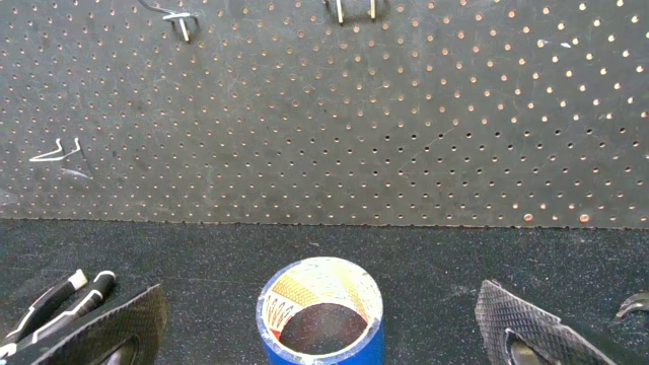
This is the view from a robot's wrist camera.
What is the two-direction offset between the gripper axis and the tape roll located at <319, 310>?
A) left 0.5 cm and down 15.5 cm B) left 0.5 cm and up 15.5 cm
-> A
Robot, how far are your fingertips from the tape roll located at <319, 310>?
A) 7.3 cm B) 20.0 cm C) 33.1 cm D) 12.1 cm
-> B
